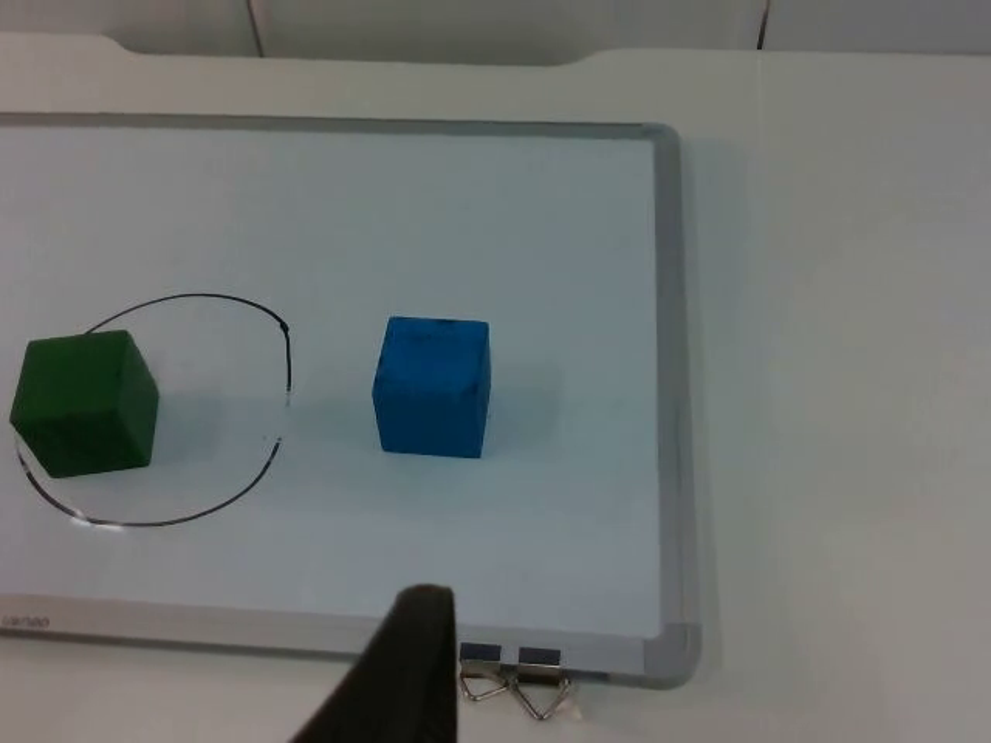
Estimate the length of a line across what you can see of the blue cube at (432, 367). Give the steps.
Actual span ≈ 6.8 cm
Edges: (427, 455), (436, 319)
Span in pixels = sqrt((436 - 427)^2 + (455 - 319)^2) = 136 px
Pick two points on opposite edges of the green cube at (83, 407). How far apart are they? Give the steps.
Actual span ≈ 6.7 cm
Edges: (75, 336), (91, 472)
Span in pixels = sqrt((91 - 75)^2 + (472 - 336)^2) = 137 px
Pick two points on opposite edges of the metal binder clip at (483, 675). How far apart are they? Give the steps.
Actual span ≈ 2.2 cm
Edges: (483, 644), (483, 700)
Span in pixels = 700 - 644 = 56 px
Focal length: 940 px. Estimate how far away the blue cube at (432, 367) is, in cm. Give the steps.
Depth = focal length * actual span / span in pixels = 940 * 6.8 / 136 = 47.0 cm
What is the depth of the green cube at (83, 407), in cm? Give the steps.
Depth = focal length * actual span / span in pixels = 940 * 6.7 / 137 = 46.0 cm
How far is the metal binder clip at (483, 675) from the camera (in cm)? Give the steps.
Depth = focal length * actual span / span in pixels = 940 * 2.2 / 56 = 36.9 cm
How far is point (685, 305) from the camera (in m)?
0.54
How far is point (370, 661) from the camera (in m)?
0.10
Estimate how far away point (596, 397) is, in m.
0.49
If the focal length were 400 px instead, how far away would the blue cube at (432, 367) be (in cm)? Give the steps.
Depth = focal length * actual span / span in pixels = 400 * 6.8 / 136 = 20.0 cm
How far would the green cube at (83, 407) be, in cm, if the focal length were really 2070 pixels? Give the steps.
Depth = focal length * actual span / span in pixels = 2070 * 6.7 / 137 = 101.2 cm
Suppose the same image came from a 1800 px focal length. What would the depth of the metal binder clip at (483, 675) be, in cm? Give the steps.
Depth = focal length * actual span / span in pixels = 1800 * 2.2 / 56 = 70.7 cm
